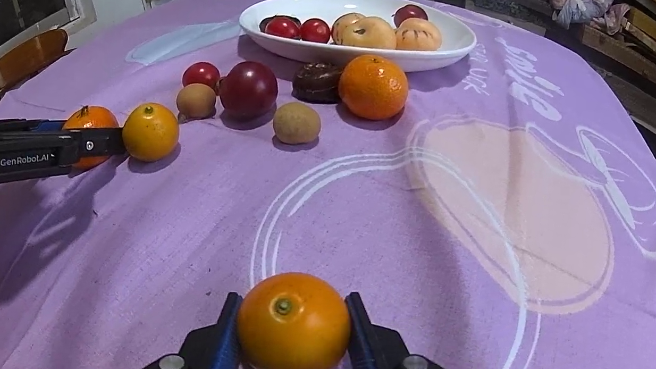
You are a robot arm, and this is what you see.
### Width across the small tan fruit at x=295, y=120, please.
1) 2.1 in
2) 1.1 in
2

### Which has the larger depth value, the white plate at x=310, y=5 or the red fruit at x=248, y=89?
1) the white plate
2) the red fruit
1

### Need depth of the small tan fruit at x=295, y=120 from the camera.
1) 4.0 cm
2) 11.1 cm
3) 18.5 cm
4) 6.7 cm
3

